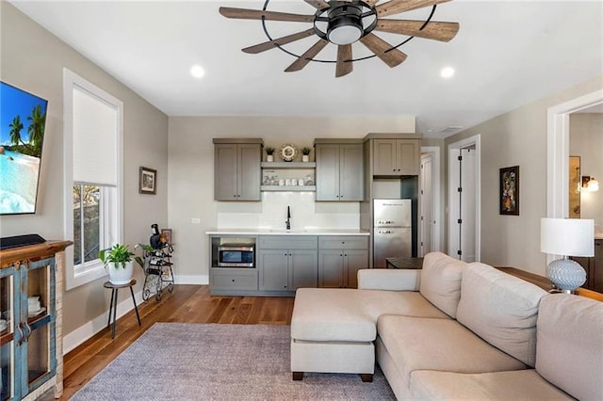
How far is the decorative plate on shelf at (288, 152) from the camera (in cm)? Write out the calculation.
Edges: (288, 143), (288, 162)
Real span ≈ 29.3 cm
Apparent span = 162 − 143 = 19 px
Focal length ≈ 290 px
Depth = focal length × real span ÷ apparent span = 290 × 29.3 ÷ 19 = 447.2 cm
